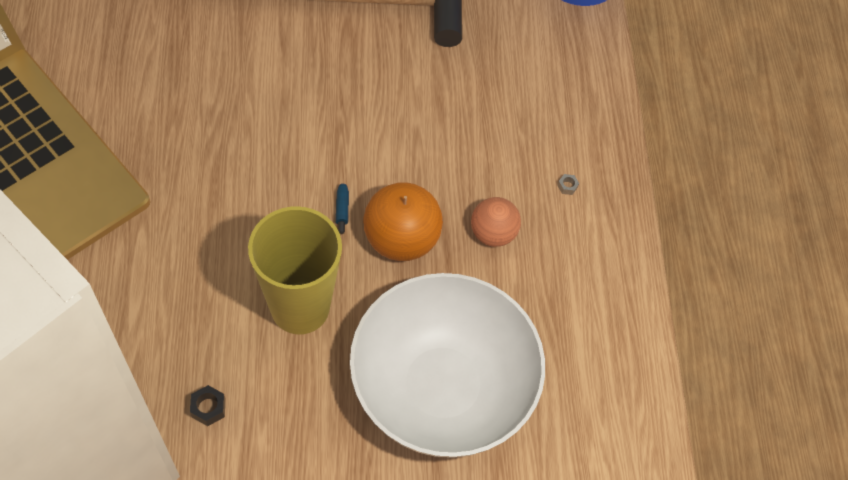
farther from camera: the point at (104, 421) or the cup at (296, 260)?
cup at (296, 260)

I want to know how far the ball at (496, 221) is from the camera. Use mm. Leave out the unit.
919

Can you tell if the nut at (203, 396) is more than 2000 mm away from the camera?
no

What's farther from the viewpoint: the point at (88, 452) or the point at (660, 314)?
point at (660, 314)

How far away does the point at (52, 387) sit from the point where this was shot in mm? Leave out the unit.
578

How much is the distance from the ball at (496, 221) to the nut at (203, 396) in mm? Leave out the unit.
278

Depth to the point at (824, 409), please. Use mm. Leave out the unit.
1621

